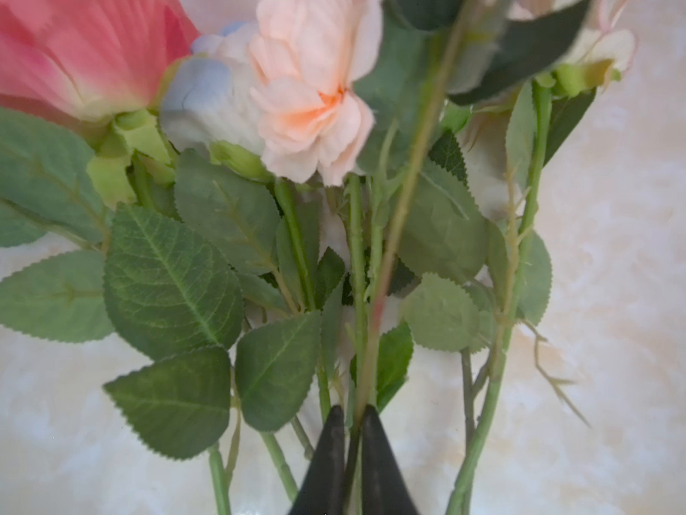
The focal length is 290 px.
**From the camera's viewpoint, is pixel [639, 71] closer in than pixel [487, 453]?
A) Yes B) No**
B

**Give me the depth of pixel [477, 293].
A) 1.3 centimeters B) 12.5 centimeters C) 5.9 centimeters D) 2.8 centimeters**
B

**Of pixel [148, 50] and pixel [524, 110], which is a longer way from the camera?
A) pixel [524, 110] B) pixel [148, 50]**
A

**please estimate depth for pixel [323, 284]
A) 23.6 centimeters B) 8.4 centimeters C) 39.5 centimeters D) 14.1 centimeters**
D

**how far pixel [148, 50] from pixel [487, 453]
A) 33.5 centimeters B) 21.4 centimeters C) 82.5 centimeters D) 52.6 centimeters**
B

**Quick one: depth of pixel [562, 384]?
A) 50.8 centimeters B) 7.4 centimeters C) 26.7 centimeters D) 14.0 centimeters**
D

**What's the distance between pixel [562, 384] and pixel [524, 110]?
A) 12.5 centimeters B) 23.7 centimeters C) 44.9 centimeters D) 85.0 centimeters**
A

